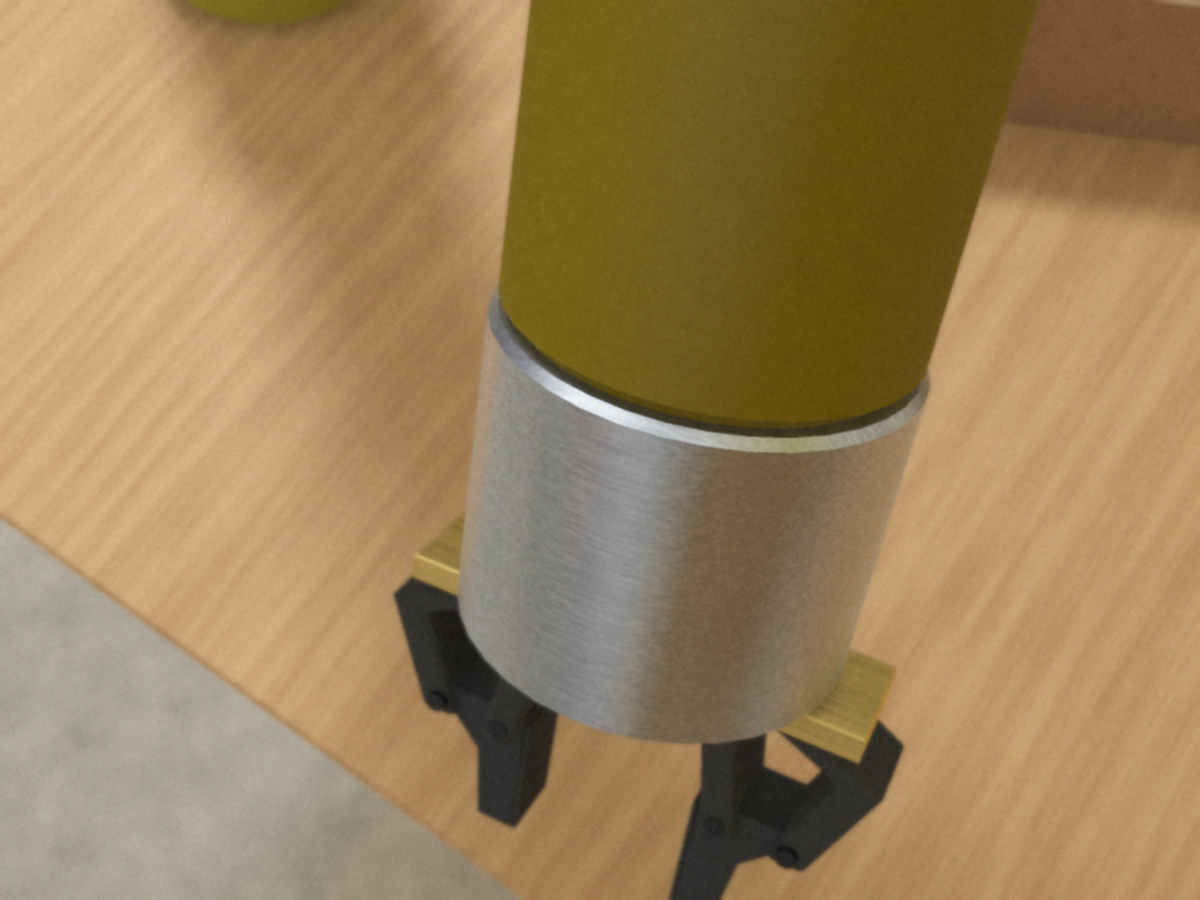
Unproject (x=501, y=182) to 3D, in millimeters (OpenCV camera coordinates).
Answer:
(-36, -97, 488)

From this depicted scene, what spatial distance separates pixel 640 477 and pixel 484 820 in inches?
9.58

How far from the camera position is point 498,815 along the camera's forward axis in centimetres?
29.4

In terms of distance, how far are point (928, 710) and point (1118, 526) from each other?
0.091 m

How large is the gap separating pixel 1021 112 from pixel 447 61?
0.212 m

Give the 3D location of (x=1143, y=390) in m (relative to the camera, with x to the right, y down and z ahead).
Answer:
(0.187, -0.020, 0.462)

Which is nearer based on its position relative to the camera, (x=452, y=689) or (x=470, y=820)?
(x=452, y=689)

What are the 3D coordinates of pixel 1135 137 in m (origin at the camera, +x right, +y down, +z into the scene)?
(0.197, -0.115, 0.494)

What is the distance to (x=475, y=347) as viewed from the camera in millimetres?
467

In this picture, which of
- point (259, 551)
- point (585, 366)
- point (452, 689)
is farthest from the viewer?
point (259, 551)

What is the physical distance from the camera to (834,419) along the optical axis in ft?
0.658

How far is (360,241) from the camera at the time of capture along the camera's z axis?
0.480 meters

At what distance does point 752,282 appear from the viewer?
18.5 centimetres

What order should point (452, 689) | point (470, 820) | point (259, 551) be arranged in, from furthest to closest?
1. point (259, 551)
2. point (470, 820)
3. point (452, 689)

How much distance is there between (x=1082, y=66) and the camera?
18.10 inches

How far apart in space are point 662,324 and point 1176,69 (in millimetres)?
341

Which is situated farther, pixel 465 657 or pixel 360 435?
pixel 360 435

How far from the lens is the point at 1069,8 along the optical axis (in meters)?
0.433

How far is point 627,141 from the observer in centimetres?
18.1

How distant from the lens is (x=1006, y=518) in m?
0.447

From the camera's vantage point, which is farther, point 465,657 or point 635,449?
point 465,657

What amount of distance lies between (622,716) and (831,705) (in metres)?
0.043

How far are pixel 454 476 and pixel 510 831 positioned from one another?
11.7 centimetres
